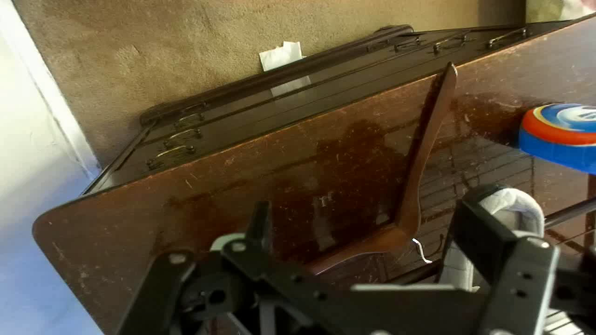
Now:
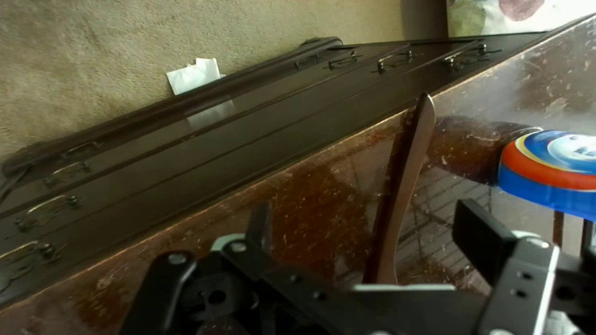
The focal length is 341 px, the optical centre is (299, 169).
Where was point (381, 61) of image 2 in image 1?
[437, 44]
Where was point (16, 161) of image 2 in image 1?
[148, 114]
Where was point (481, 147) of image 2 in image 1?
[502, 112]
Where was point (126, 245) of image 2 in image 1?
[242, 143]
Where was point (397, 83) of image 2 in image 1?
[442, 60]
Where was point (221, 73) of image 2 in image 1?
[303, 55]
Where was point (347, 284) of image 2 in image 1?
[380, 201]
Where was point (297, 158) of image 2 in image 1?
[350, 102]
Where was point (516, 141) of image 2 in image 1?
[535, 109]
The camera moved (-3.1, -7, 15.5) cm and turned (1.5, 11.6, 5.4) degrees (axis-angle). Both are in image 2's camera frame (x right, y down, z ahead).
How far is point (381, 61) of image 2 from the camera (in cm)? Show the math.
Match in image 1: (437, 44)
Lens distortion: small
Without the rotation = (437, 44) rotated by (-1.5, -11.6, -5.4) degrees = (350, 52)
Parallax in x = 350 - 381 = -31 px
Pixels from centre = 350 - 299 = 51 px
Depth = (focal length · move right - pixels from centre · move ahead) / parallax = (341 · (-3.1) - 51 · 15.5) / (-31) = (-1057.1 - 790.5) / (-31) = -1847.6 / (-31) = 59.6 cm
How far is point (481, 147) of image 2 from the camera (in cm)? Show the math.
Match in image 1: (502, 112)
Lens distortion: small
Without the rotation = (502, 112) rotated by (-1.5, -11.6, -5.4) degrees = (412, 112)
Parallax in x = 412 - 481 = -69 px
Pixels from centre = 412 - 299 = 113 px
Depth = (focal length · move right - pixels from centre · move ahead) / parallax = (341 · (-3.1) - 113 · 15.5) / (-69) = (-1057.1 - 1751.5) / (-69) = -2808.6 / (-69) = 40.7 cm
